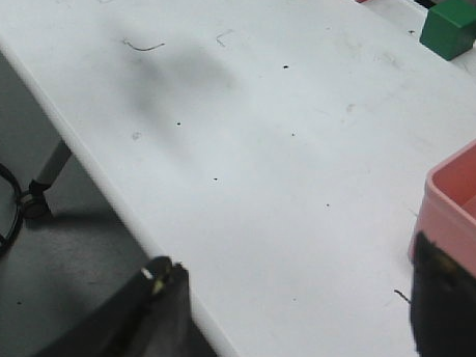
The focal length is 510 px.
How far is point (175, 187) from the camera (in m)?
0.473
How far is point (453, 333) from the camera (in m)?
0.089
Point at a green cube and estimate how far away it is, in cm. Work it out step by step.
Location: (452, 24)
Endpoints: (437, 53), (463, 1)
Size in pixels = sqrt((463 - 437)^2 + (53 - 1)^2) = 58 px
Actual size ≈ 6.7 cm
Distance = focal length * actual size / size in pixels = 510 * 6.7 / 58 = 58.9 cm
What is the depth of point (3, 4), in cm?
63.3
